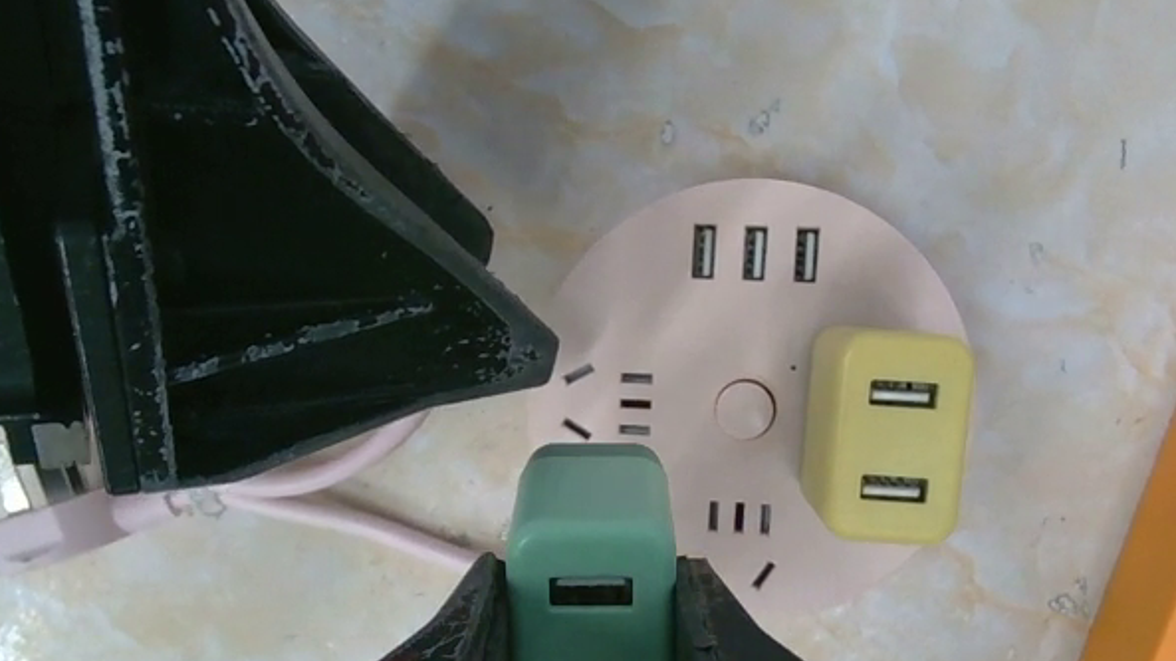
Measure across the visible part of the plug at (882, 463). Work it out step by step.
True span ≈ 3.9 cm
Endpoints: (875, 540), (895, 332)
Span in the image = √((895 - 875)² + (540 - 332)²) = 209 px
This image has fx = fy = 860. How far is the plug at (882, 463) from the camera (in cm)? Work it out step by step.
Depth = focal length · true span / span in the image = 860 · 3.9 / 209 = 16.0 cm
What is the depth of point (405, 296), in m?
0.152
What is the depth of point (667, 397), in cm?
20.8
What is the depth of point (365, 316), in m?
0.150
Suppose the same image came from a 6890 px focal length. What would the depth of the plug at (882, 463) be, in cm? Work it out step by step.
Depth = focal length · true span / span in the image = 6890 · 3.9 / 209 = 128.6 cm
